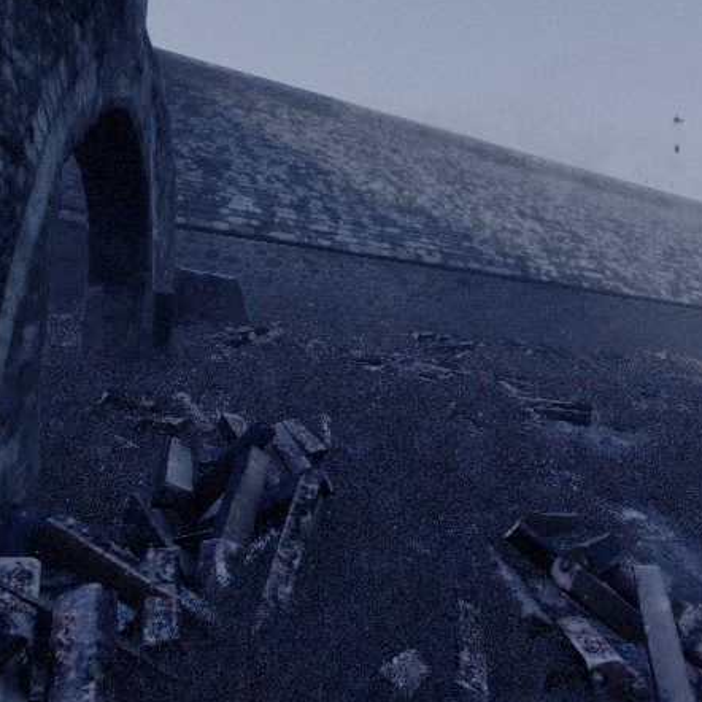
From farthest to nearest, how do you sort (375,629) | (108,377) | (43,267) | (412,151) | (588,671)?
(412,151), (108,377), (43,267), (375,629), (588,671)

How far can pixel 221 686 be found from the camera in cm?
245

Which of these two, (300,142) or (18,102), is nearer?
(18,102)

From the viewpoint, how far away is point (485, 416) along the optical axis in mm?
8383

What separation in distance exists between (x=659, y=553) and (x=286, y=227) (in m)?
13.3

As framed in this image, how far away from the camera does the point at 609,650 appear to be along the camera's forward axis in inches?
105

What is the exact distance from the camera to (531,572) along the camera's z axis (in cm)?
373

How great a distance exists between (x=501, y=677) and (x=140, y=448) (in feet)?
12.6

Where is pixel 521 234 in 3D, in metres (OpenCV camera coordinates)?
(6.90, -4.71, 19.81)

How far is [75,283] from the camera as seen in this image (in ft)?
45.6

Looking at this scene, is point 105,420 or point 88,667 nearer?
point 88,667

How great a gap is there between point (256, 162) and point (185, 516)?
15011 mm

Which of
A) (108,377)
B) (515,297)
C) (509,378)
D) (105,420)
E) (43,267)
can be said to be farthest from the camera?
(515,297)

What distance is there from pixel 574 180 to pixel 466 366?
678 inches

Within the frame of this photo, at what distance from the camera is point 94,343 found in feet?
26.3

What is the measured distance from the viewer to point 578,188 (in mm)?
24751

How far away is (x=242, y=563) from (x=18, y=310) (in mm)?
2105

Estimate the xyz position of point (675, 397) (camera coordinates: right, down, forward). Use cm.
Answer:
(824, 117, 1219)

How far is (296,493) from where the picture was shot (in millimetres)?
3880

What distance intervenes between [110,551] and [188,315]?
10.2 m

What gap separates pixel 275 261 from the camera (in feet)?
51.2

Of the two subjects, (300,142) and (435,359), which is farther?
(300,142)

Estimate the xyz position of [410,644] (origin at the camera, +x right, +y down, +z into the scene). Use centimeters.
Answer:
(35, 166, 288)
